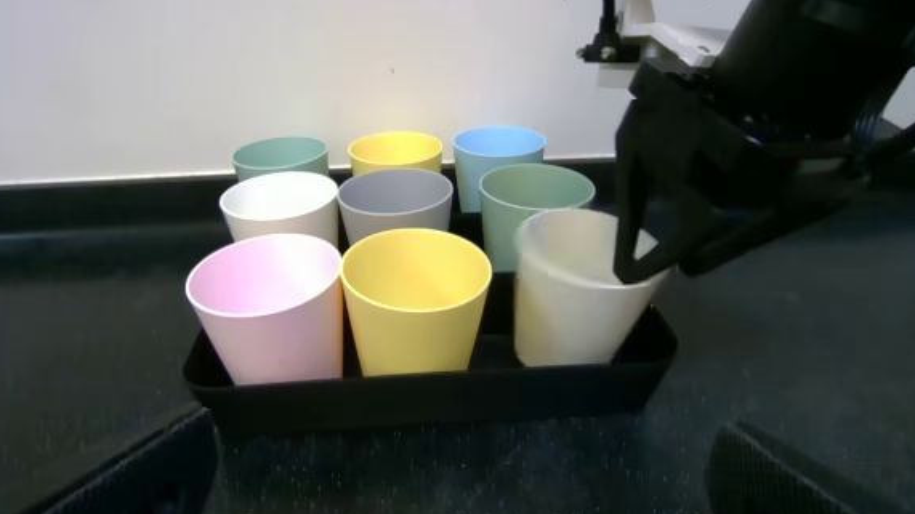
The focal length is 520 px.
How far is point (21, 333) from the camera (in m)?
0.383
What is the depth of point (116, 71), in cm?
45.2
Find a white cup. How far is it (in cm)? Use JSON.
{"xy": [576, 293], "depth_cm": 26.9}
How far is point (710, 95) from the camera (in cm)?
19.1
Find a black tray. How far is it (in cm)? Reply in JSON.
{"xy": [412, 396], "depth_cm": 27.9}
